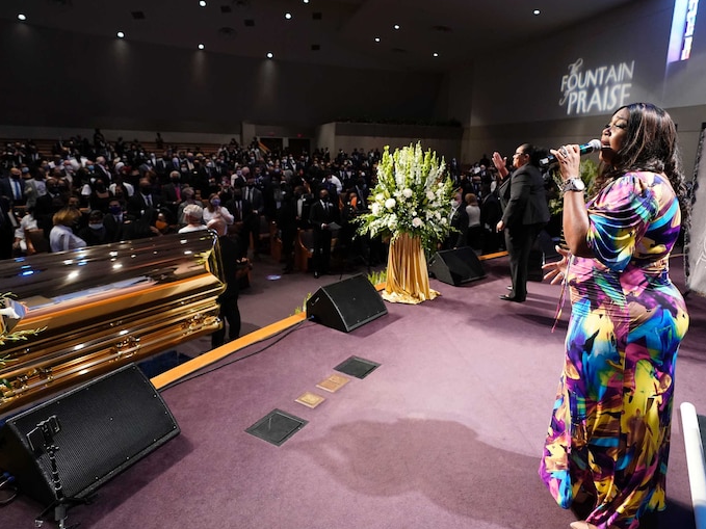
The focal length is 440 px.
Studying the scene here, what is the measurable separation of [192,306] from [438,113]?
2544 centimetres

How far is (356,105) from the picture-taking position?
82.2 ft

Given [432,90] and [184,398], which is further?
[432,90]

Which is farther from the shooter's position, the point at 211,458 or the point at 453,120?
the point at 453,120

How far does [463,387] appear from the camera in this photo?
3187 millimetres

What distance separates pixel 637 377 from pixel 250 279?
636 cm

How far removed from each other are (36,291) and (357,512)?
2103 millimetres

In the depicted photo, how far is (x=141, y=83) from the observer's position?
67.3 feet

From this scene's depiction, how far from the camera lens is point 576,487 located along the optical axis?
1917mm

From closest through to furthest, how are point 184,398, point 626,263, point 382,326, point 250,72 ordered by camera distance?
point 626,263 → point 184,398 → point 382,326 → point 250,72

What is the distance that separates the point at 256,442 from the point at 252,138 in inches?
900

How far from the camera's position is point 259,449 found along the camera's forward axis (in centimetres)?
252

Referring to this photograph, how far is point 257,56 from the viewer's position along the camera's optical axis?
22127 mm

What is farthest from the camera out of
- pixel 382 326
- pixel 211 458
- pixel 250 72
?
pixel 250 72

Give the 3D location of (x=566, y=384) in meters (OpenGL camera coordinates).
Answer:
(0.93, -0.52, -1.86)

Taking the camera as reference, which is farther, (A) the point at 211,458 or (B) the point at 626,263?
(A) the point at 211,458

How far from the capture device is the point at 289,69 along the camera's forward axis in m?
22.9

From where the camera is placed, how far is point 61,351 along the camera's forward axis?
2631 mm

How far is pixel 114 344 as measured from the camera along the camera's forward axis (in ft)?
9.53

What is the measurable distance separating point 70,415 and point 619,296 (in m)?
2.53

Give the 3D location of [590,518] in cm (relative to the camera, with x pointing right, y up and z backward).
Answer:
(104, -111, -186)

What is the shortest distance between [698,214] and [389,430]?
14.8 ft

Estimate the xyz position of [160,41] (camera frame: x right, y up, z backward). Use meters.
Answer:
(-8.41, 9.84, -20.00)
